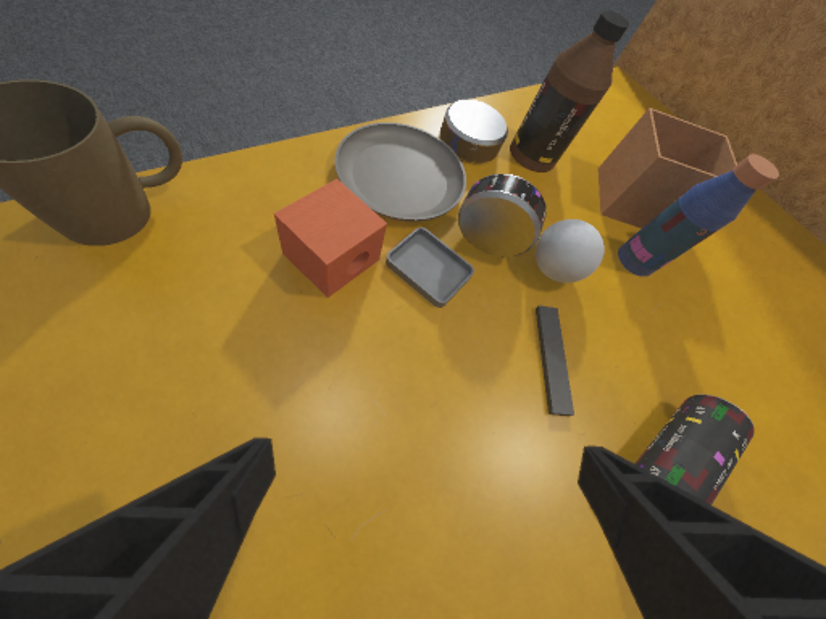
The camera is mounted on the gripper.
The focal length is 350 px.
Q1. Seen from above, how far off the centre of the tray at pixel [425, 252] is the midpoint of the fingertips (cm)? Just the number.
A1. 20

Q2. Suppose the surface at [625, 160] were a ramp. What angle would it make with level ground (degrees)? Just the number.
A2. 90

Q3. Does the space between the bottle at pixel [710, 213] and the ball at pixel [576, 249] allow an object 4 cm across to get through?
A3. Yep.

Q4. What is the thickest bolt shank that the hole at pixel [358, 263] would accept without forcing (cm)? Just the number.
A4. 3

